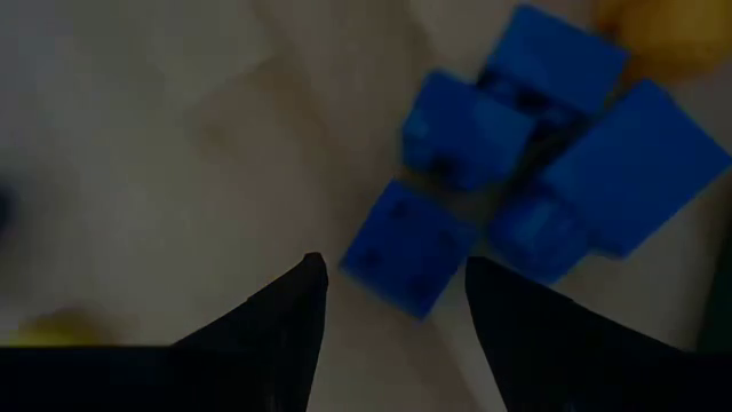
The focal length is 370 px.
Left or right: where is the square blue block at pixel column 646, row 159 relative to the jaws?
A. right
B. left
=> A
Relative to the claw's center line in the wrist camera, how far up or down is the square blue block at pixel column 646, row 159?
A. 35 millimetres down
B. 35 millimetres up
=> B
